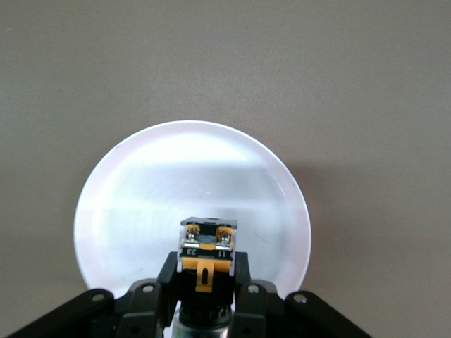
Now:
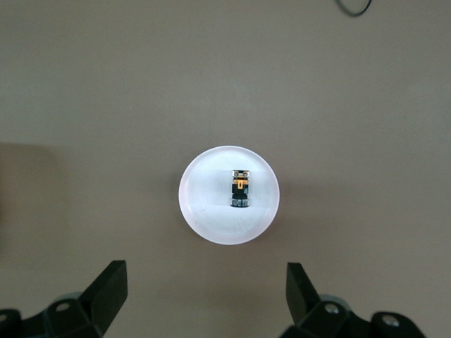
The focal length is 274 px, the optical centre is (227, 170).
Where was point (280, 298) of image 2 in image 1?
out of view
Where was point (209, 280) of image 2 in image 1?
out of view
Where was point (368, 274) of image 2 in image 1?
out of view
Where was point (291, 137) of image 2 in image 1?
[330, 95]
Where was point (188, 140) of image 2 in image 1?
[94, 115]
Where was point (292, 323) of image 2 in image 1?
on the gripper
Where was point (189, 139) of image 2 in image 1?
[95, 114]
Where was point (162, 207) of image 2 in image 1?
[51, 266]
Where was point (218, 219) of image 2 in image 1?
hidden
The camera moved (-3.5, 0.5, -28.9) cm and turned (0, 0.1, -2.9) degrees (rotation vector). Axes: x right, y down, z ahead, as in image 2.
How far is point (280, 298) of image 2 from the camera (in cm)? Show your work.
In image 1: out of view, so can't triangulate
Estimated depth ≈ 53.7 cm
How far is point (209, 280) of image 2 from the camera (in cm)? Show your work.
In image 1: out of view, so can't triangulate
Estimated depth ≈ 54.0 cm
